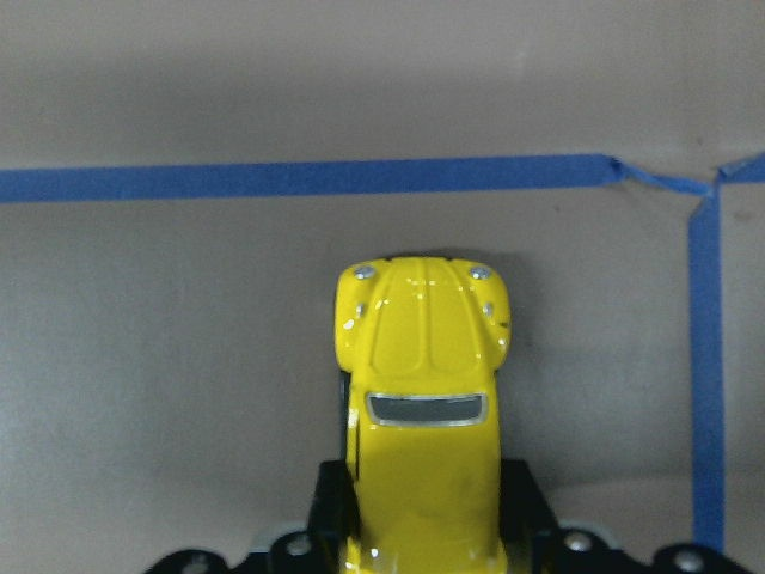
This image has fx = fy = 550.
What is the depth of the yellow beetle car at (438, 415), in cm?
13.6
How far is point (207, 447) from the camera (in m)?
0.172
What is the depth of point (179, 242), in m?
0.171
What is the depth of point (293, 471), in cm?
17.3
